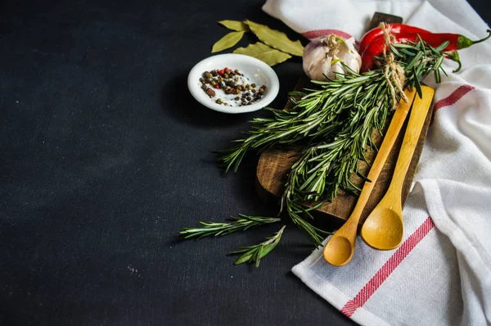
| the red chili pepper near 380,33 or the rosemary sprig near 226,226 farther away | red chili pepper |
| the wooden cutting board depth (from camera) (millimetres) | 612 |
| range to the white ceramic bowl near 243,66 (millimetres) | 740 |
